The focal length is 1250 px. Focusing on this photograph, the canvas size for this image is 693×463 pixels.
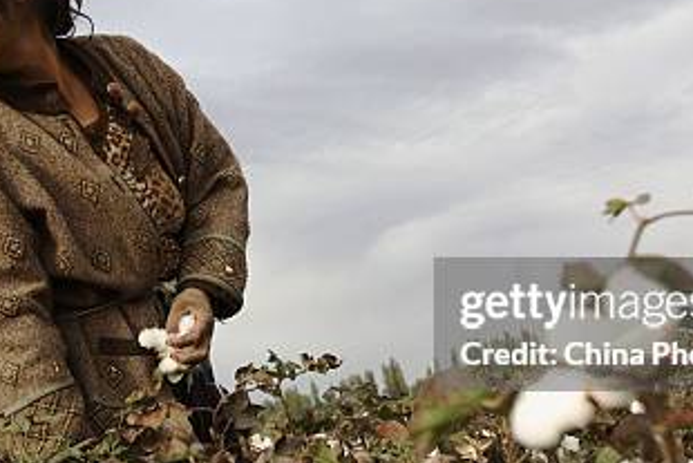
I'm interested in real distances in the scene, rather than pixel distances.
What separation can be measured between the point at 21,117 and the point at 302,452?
1393mm

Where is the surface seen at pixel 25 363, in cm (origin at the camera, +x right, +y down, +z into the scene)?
(-67, 28, 262)

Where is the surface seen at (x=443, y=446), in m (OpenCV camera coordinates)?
(0.18, 0.41, 2.42)

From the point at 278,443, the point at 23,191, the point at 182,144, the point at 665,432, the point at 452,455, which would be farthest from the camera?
the point at 182,144

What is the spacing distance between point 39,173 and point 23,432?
0.66 m

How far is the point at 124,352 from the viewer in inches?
112

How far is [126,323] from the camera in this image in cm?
287

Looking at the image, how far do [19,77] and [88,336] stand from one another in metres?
0.66

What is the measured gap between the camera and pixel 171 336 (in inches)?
109

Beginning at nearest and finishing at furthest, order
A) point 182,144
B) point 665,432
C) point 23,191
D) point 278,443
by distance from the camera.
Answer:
point 665,432, point 278,443, point 23,191, point 182,144

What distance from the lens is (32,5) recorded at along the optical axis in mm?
3038

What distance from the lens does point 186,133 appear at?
331 cm

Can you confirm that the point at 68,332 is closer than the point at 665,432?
No

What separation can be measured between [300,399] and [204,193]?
1.12 metres

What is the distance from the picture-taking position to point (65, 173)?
9.43 feet

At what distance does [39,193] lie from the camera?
9.09 feet

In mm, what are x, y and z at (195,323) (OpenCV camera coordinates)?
(-335, 203, 2787)

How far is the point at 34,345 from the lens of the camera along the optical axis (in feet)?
8.62

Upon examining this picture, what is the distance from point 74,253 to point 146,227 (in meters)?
0.23

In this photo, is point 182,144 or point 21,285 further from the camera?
point 182,144

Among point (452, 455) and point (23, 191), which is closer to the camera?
point (452, 455)

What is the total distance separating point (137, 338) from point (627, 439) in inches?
77.8

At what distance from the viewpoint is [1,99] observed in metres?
2.94
